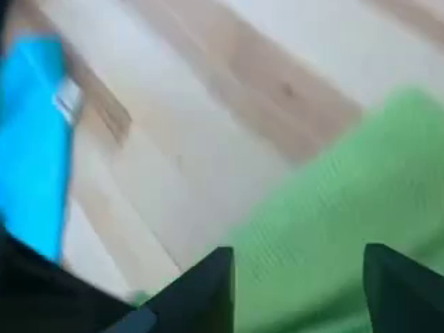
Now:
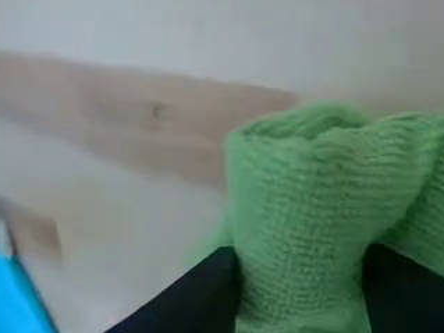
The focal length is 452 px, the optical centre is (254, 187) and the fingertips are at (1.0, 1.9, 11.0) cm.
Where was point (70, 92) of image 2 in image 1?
[224, 39]
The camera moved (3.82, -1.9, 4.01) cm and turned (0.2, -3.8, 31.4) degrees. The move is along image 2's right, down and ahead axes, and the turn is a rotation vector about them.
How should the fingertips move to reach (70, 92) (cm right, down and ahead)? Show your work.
In image 1: (224, 39)
Lens distortion: small
With the camera's turn undone = (224, 39) rotated by (-0.2, 3.8, -31.4) degrees = (181, 71)
Parallax in x = 181 - 70 = 111 px
Pixels from centre = 181 - 254 = -73 px
Depth = (focal length * move right - pixels from centre * move ahead) / parallax = (452 * 3.82 - (-73) * 4.01) / 111 = (1726.64 - (-292.73)) / 111 = 2019.37 / 111 = 18.2 cm
Right of the camera = (x - centre x) * depth / focal length = (70 - 254) * 18.2 / 452 = -7.4 cm
Down from the camera = (y - centre y) * depth / focal length = (92 - 187) * 18.2 / 452 = -3.8 cm
From the fingertips = (right, down, depth) - fingertips = (-7.4, -3.8, 18.2) - (1.0, 1.9, 11.0) = (-8.4, -5.7, 7.2) cm
Between the fingers? no
